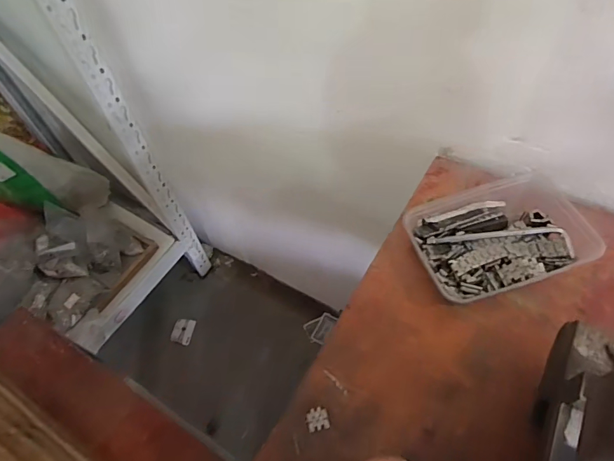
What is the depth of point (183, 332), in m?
1.183
